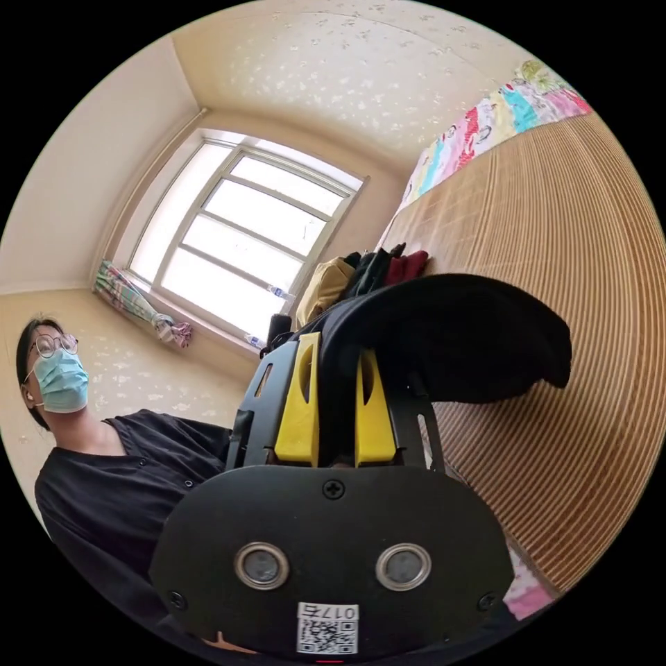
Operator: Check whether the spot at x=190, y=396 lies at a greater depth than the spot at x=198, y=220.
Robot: No.
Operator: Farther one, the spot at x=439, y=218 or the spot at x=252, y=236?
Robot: The spot at x=252, y=236.
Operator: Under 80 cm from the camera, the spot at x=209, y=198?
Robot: No.
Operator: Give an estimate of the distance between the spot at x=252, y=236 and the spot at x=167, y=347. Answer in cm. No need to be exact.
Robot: 135 cm.
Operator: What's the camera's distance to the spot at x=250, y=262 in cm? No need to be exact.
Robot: 171 cm.
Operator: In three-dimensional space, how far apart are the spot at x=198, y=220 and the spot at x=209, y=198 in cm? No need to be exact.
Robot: 27 cm.
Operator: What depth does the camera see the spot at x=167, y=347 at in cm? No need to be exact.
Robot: 144 cm.
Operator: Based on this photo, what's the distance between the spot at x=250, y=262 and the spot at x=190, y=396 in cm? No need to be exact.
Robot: 131 cm.
